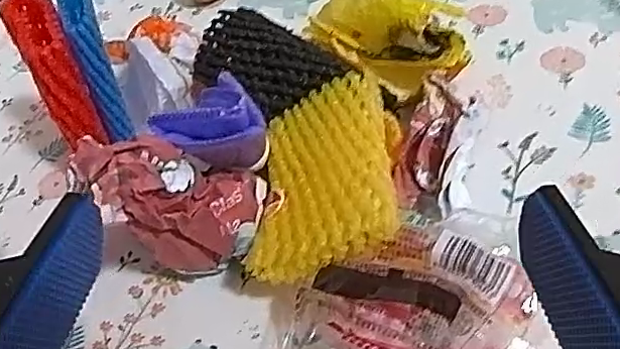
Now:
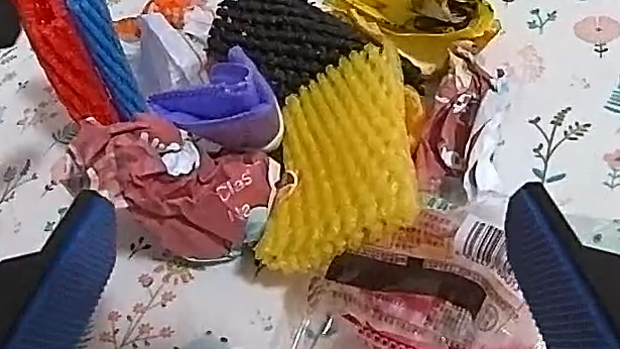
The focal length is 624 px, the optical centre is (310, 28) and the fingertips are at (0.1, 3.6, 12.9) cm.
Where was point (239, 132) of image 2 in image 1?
[231, 153]
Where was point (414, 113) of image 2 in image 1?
[393, 136]
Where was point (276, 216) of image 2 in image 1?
[264, 231]
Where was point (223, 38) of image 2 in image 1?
[209, 63]
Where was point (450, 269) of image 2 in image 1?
[428, 280]
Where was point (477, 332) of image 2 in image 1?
[453, 337]
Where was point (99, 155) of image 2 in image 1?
[102, 172]
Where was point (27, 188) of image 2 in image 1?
[15, 203]
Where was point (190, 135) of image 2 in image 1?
[185, 154]
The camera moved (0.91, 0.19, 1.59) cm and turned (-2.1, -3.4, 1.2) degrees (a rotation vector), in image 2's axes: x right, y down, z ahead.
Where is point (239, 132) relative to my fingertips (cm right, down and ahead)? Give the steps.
Same point in image 1: (231, 153)
Lens distortion: small
Without the rotation = (231, 153) rotated by (2.1, 3.4, -1.2) degrees = (271, 130)
Parallax in x = 271 - 239 = 32 px
Pixels from centre = 271 - 310 = -39 px
Depth = (focal length * move right - pixels from centre * move ahead) / parallax = (624 * 0.91 - (-39) * 1.59) / 32 = (567.84 - (-62.01)) / 32 = 629.85 / 32 = 19.7 cm
Right of the camera = (x - centre x) * depth / focal length = (239 - 310) * 19.7 / 624 = -2.2 cm
Down from the camera = (y - centre y) * depth / focal length = (132 - 28) * 19.7 / 624 = 3.3 cm
From the fingertips = (right, down, depth) - fingertips = (-2.2, 3.3, 19.7) - (0.1, 3.6, 12.9) = (-2.3, -0.3, 6.8) cm
Is that point where the fingertips would close? no
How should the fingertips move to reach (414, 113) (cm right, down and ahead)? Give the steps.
Same point in image 1: (393, 136)
Lens distortion: small
Without the rotation = (393, 136) rotated by (2.1, 3.4, -1.2) degrees = (432, 111)
Parallax in x = 432 - 414 = 18 px
Pixels from centre = 432 - 310 = 122 px
Depth = (focal length * move right - pixels from centre * move ahead) / parallax = (624 * 0.91 - 122 * 1.59) / 18 = (567.84 - 193.98) / 18 = 373.86 / 18 = 20.8 cm
Right of the camera = (x - centre x) * depth / focal length = (414 - 310) * 20.8 / 624 = 3.5 cm
Down from the camera = (y - centre y) * depth / focal length = (113 - 28) * 20.8 / 624 = 2.8 cm
From the fingertips = (right, down, depth) - fingertips = (3.5, 2.8, 20.8) - (0.1, 3.6, 12.9) = (3.4, -0.8, 7.9) cm
Is that point where the fingertips would close? no
